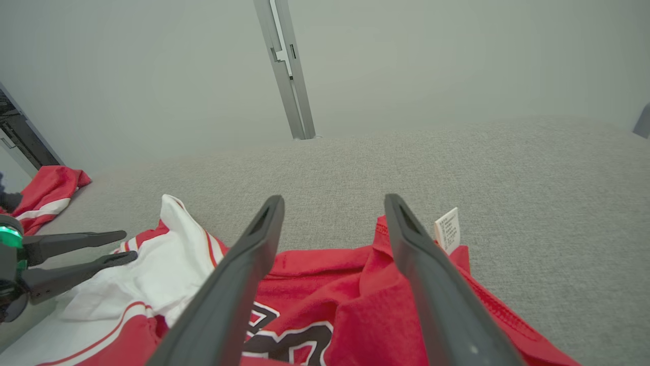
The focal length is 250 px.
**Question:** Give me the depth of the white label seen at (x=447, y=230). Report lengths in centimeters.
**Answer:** 17.5 centimeters

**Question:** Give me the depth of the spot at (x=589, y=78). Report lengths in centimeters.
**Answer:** 60.4 centimeters

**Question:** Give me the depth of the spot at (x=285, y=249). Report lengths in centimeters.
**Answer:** 23.7 centimeters

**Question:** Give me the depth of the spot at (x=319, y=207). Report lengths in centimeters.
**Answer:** 27.8 centimeters

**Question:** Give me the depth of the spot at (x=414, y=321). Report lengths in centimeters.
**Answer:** 13.1 centimeters

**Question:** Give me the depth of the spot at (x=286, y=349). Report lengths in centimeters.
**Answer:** 15.9 centimeters

